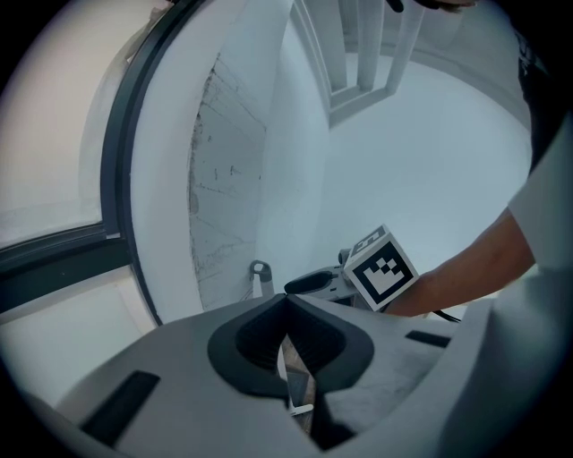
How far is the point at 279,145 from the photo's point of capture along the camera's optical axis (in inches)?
11.62

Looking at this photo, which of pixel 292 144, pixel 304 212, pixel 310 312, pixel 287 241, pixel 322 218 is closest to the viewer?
pixel 310 312

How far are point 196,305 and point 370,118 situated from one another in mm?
1382

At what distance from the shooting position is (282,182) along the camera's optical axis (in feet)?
1.15

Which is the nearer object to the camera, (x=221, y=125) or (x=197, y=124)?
(x=197, y=124)

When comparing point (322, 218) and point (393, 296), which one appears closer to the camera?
point (393, 296)

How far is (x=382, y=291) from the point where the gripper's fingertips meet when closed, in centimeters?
9.5

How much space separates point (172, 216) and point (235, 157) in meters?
0.09

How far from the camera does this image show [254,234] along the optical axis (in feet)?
0.65

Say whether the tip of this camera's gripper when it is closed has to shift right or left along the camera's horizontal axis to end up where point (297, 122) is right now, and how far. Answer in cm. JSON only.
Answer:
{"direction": "right", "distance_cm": 2.8}

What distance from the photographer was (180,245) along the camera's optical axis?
10.6 cm

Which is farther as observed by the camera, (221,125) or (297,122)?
(297,122)

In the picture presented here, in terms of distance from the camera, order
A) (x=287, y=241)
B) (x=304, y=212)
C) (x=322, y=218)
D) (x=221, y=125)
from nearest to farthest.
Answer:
(x=221, y=125), (x=287, y=241), (x=304, y=212), (x=322, y=218)

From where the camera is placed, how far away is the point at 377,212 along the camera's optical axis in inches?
35.59

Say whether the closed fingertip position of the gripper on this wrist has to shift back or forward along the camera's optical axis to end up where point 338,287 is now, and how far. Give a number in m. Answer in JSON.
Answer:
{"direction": "forward", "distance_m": 0.052}

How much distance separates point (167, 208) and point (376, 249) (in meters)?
0.21

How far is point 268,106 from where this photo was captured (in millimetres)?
152

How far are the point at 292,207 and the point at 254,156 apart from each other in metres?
0.31

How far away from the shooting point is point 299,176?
47.2 centimetres

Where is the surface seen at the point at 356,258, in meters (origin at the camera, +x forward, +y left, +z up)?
(0.129, -0.073, -0.030)

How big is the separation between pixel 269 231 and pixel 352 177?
90.3cm

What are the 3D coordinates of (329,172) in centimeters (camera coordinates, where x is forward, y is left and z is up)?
(99.3, -33.8, 45.3)

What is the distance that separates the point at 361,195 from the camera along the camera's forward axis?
0.93 metres

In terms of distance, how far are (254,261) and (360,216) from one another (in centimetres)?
98.5

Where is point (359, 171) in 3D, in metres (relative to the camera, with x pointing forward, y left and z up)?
(0.902, -0.553, 0.440)

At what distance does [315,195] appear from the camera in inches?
31.18

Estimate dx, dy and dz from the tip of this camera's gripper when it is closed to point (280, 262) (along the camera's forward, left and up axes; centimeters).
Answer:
(34.6, 2.7, -6.1)
